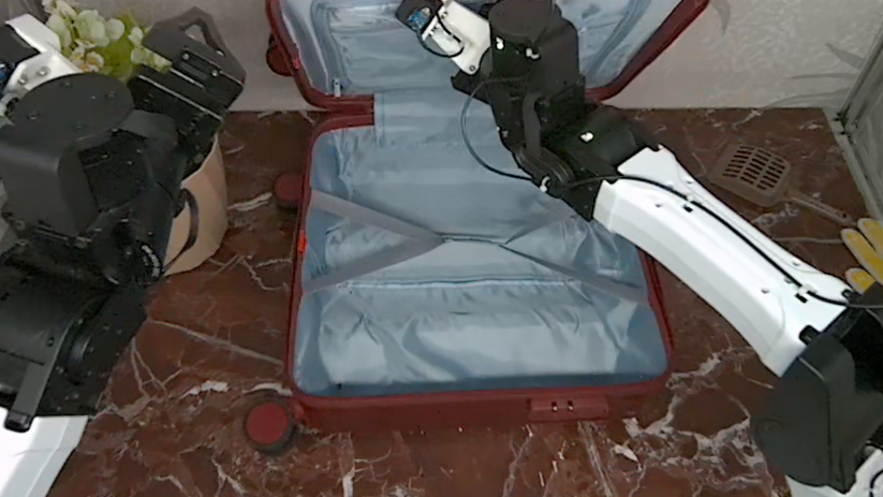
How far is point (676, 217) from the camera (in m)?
0.567
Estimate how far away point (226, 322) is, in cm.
100.5
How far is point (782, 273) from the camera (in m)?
0.532
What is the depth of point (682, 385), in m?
0.946
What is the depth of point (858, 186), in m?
1.171
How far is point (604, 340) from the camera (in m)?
0.954
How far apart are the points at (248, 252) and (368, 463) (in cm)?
33.9
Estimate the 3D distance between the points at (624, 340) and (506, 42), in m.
0.472
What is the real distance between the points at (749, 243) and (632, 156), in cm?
10.6
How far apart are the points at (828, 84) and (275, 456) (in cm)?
98.3
